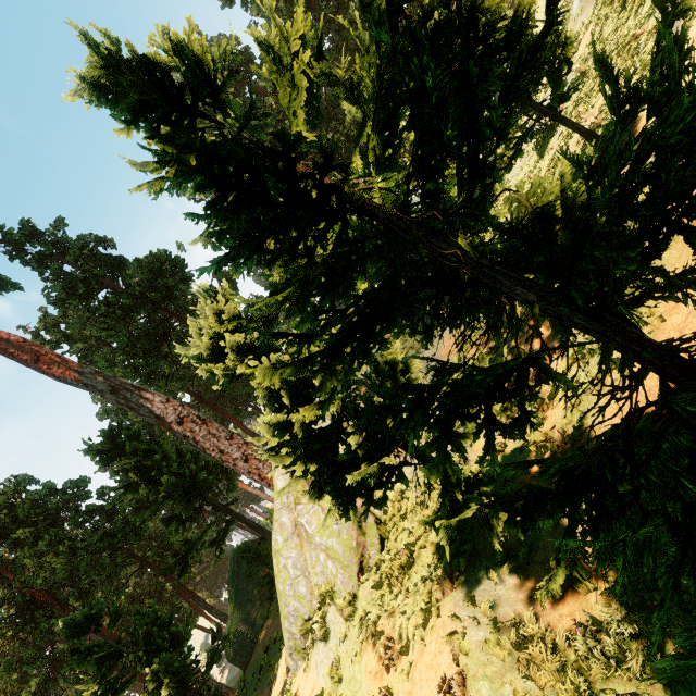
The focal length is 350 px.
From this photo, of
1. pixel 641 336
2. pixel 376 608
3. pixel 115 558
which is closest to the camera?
pixel 641 336

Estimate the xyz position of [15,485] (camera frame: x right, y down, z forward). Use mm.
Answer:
(-26075, 10797, 27312)

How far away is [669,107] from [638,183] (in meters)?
0.29

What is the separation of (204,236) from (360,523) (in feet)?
28.0

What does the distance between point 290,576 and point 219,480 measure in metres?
14.5

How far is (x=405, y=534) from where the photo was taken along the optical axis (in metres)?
8.18

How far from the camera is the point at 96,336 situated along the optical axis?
43.0 meters

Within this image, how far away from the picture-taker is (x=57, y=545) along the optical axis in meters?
26.8

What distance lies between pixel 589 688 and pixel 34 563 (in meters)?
35.4

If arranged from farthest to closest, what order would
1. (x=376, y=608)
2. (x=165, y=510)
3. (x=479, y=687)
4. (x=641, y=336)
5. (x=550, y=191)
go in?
(x=165, y=510)
(x=376, y=608)
(x=479, y=687)
(x=550, y=191)
(x=641, y=336)

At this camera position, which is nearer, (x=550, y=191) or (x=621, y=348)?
(x=621, y=348)

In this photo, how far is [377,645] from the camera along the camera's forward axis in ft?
20.8

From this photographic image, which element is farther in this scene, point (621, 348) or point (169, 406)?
point (169, 406)

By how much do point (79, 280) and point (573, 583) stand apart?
32739 millimetres

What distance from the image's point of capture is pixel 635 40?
12695 millimetres

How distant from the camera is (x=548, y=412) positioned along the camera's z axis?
731 centimetres

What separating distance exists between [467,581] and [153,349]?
90.3ft

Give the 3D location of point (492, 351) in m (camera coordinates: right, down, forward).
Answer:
(4.84, 0.13, 11.69)

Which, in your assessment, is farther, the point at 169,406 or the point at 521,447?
the point at 169,406

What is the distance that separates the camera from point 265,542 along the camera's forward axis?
75.1 ft

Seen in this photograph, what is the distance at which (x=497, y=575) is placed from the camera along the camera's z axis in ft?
17.4

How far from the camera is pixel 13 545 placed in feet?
89.5

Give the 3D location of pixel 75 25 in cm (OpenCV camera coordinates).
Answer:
(-157, -185, 200)
